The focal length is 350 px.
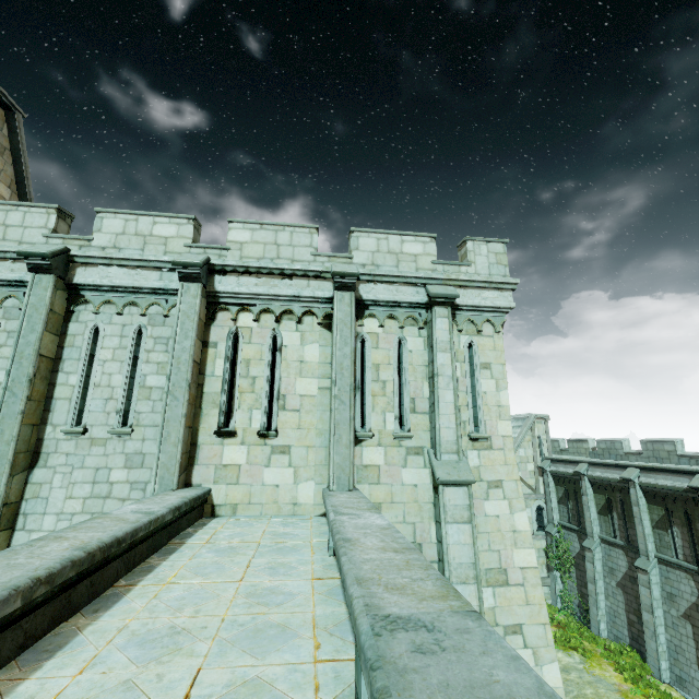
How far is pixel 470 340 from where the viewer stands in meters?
9.31

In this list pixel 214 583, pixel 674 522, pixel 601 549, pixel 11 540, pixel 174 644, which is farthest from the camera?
pixel 601 549

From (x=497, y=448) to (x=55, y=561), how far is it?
8.44 meters

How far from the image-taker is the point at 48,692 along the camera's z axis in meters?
2.35

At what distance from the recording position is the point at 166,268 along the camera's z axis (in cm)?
856

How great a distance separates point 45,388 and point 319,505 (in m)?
6.64

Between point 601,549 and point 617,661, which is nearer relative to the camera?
point 617,661

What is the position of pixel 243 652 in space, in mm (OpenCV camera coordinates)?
(-857, 2439, 2812)

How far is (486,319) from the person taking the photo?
30.9 feet

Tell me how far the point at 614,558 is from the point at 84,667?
89.7ft

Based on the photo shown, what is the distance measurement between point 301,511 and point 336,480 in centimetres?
113

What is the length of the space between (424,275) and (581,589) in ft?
85.0

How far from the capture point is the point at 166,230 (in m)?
8.85

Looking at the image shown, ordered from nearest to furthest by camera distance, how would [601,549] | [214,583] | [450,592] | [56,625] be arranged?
[450,592] < [56,625] < [214,583] < [601,549]

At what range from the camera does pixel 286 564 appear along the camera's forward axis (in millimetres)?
4789

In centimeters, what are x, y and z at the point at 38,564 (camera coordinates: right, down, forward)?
(-268, 185, 301)

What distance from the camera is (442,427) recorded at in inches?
328

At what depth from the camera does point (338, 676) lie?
100 inches

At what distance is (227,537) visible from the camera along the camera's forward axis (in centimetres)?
595

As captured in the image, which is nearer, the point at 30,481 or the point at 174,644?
the point at 174,644

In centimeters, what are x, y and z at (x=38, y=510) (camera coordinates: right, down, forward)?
(-639, 331, 719)

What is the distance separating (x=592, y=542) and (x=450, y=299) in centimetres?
2255

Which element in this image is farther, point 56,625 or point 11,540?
point 11,540
